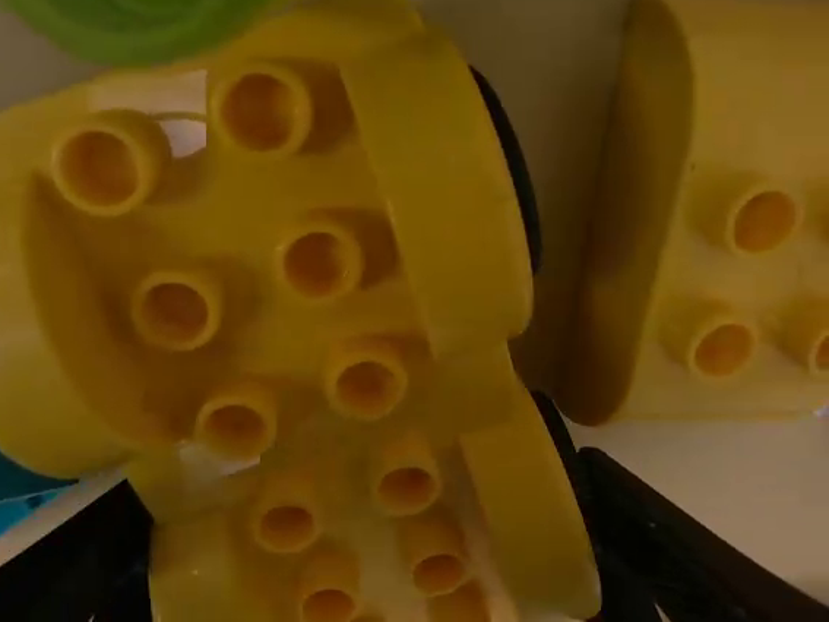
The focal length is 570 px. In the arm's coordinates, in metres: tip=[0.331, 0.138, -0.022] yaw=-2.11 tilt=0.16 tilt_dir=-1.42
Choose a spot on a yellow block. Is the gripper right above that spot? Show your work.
Yellow block: pixel (434, 199)
Spot straight below the gripper: (376, 483)
Error right in the image ≈ 0.003 m
Error up in the image ≈ 0.054 m
Image right, in the arm's axes = (cos(yaw), sin(yaw)) = (cos(-2.11), sin(-2.11)) = (-0.513, -0.858)
Image up, in the arm's axes = (-sin(yaw), cos(yaw)) = (0.858, -0.513)
Move = error right · image right + error up · image up = 0.003 · (-0.513, -0.858) + 0.054 · (0.858, -0.513) = (0.045, -0.030) m
Goal = tip + move = (0.331, 0.138) + (0.045, -0.030) = (0.376, 0.108) m
Length of the move = √(0.045² + (-0.030)²) = 0.054 m
Lined up (within 0.02 m)? 0.054 ≥ 0.02, so no
